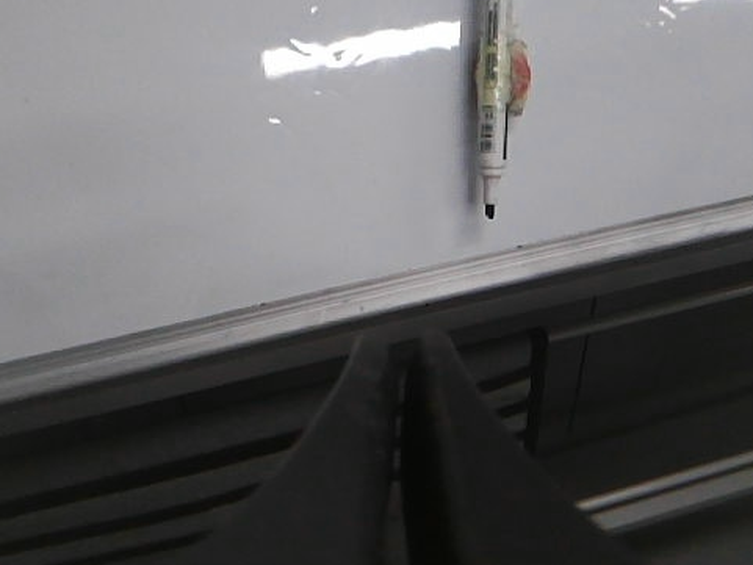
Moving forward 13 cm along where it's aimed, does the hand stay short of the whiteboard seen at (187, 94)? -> Yes
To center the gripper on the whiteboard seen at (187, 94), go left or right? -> Left
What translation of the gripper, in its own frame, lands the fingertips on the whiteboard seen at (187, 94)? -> Left by 9.7 cm, then down by 2.3 cm, then forward by 25.7 cm
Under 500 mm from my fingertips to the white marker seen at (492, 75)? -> Yes
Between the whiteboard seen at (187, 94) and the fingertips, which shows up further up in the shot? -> The whiteboard seen at (187, 94)
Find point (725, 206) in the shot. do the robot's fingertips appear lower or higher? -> Lower
